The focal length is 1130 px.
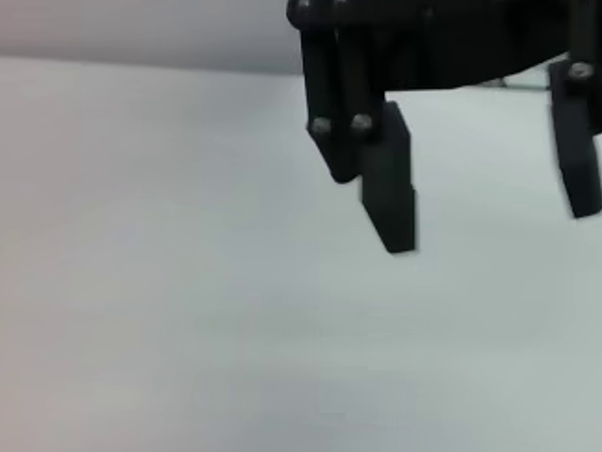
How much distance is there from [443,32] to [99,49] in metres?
0.492

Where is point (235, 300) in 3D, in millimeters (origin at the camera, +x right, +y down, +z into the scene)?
(-31, 36, 540)

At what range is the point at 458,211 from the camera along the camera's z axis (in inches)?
24.89

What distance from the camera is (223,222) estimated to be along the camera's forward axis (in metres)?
0.601

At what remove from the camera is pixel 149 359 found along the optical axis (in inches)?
19.52

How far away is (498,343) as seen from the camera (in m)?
0.527

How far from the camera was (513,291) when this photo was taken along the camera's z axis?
0.566 meters

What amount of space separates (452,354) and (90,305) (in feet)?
0.552

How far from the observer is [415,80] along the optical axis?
12.67 inches

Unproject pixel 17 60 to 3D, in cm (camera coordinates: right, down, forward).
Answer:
(-18.1, -10.6, 74.9)

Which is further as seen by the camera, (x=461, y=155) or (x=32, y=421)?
(x=461, y=155)

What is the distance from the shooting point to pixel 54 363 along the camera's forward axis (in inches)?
19.25

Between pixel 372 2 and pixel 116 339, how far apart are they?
248mm

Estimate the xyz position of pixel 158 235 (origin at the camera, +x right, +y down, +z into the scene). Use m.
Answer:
(-0.072, 0.005, 0.583)

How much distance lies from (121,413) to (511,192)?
0.954 ft

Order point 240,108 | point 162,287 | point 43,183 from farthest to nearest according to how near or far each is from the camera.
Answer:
point 240,108
point 43,183
point 162,287

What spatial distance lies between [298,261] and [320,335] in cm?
6.3

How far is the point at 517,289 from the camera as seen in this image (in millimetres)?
568

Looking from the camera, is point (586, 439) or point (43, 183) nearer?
point (586, 439)

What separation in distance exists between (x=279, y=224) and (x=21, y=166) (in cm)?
14.7

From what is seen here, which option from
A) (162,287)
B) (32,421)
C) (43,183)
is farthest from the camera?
(43,183)

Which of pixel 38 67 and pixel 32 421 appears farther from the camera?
pixel 38 67

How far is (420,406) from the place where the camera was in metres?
0.482
